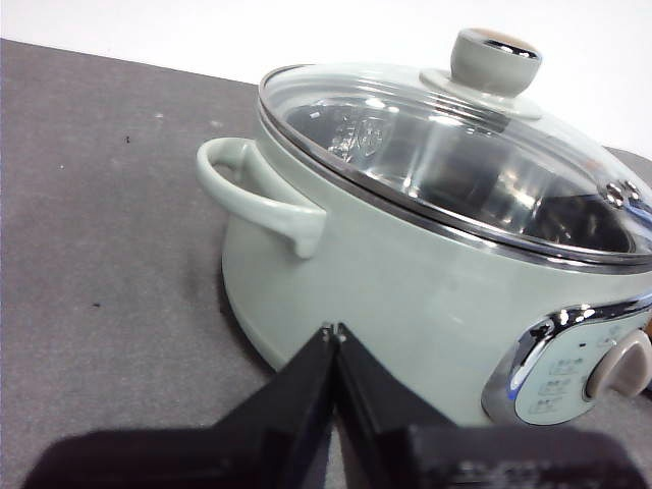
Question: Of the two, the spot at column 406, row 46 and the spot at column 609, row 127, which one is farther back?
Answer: spot at column 609, row 127

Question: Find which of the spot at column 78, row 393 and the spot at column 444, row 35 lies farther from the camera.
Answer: spot at column 444, row 35

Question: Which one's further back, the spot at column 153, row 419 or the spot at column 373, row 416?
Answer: spot at column 153, row 419

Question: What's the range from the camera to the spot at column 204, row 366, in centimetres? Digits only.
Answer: 26.0

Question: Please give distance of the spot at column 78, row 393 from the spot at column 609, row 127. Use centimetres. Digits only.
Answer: 105.5

